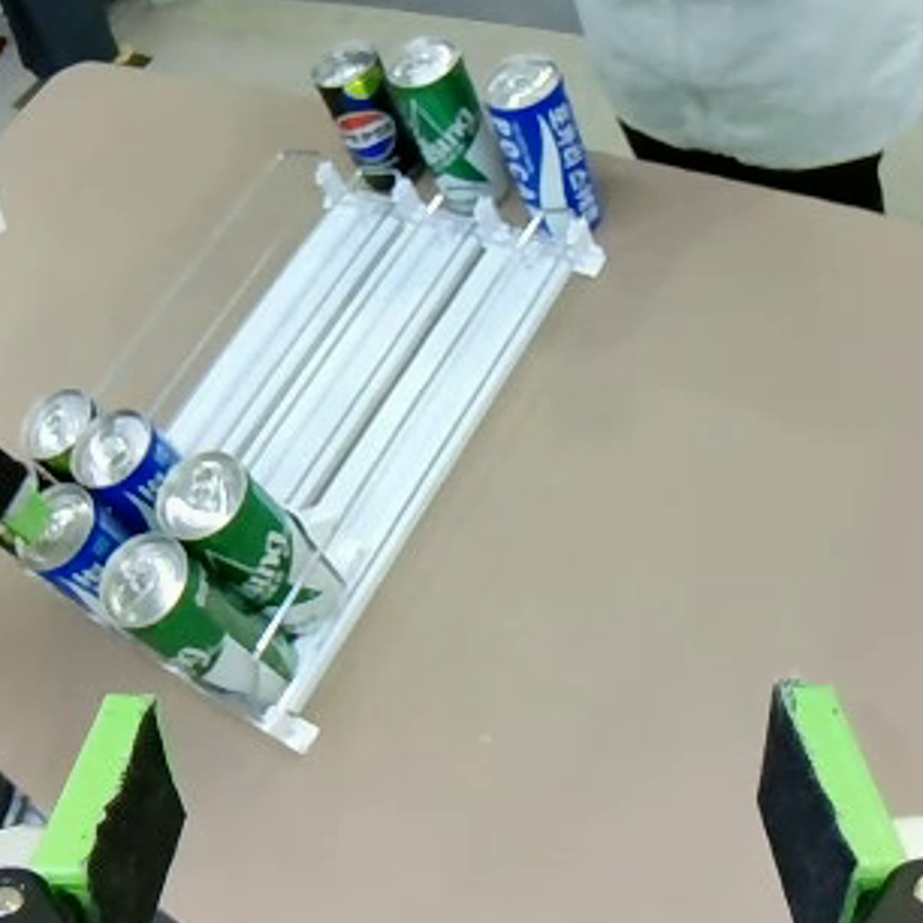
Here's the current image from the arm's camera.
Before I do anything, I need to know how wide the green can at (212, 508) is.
about 2.0 inches
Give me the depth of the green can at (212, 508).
about 21.1 inches
